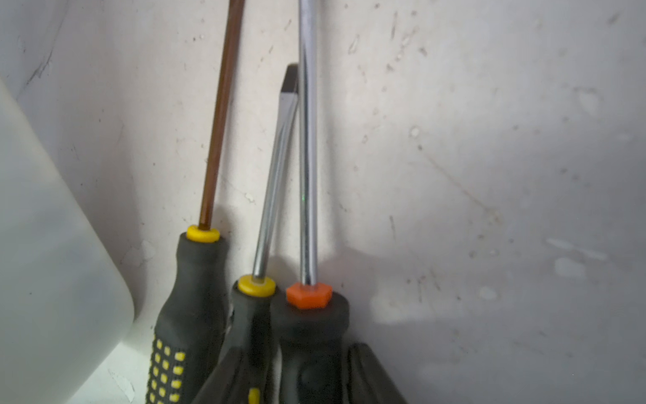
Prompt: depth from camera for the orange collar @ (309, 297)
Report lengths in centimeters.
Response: about 8.5 cm

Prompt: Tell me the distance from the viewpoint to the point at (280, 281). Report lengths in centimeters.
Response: about 11.0 cm

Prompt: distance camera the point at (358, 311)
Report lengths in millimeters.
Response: about 97 mm

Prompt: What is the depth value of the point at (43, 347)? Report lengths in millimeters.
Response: about 100 mm

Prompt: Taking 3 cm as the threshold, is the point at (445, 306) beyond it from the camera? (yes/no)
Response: yes

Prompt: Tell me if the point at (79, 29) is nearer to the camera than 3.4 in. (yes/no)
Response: no

